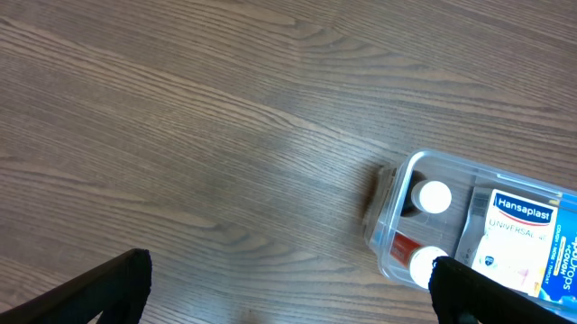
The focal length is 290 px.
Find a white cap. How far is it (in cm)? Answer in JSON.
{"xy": [431, 197], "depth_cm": 26.1}
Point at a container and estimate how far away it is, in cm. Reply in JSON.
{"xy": [437, 229], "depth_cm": 37.6}
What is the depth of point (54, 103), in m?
0.365
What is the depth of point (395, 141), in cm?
38.0
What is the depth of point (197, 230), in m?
0.364
